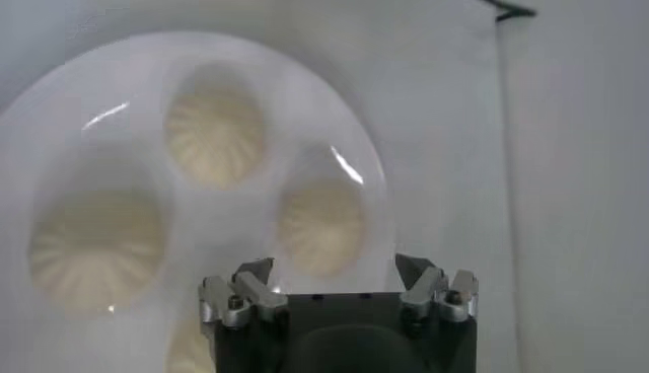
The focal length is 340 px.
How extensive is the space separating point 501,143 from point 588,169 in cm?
10.0

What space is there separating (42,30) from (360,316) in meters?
0.307

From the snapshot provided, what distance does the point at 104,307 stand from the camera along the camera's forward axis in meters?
0.240

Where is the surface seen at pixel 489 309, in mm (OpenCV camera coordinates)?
(192, 142, 399)

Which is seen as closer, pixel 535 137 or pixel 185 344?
pixel 185 344

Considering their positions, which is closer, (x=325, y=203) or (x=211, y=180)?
(x=211, y=180)

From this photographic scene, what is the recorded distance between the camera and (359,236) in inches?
12.90

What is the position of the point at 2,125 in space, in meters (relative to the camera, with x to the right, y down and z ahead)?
(-0.210, -0.042, 0.215)

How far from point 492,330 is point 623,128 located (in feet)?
0.841

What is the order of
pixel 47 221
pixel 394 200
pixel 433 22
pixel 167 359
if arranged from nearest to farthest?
1. pixel 47 221
2. pixel 167 359
3. pixel 394 200
4. pixel 433 22

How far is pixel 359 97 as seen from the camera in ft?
1.164

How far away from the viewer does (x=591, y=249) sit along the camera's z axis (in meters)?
0.343

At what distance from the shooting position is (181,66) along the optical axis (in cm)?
27.0

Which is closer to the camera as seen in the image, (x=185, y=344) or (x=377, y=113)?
(x=185, y=344)

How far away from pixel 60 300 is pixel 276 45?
0.891ft

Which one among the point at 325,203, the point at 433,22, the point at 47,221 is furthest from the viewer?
the point at 433,22

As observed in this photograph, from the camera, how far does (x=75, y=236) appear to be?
0.769 ft

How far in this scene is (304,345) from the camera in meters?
0.129

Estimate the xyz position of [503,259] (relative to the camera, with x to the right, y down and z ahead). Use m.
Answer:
(0.216, 0.086, 0.411)

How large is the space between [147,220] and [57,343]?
101mm

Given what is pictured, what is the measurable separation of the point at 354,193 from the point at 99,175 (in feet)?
0.693

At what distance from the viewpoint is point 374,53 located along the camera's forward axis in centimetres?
36.8

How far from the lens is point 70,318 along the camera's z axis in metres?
0.237
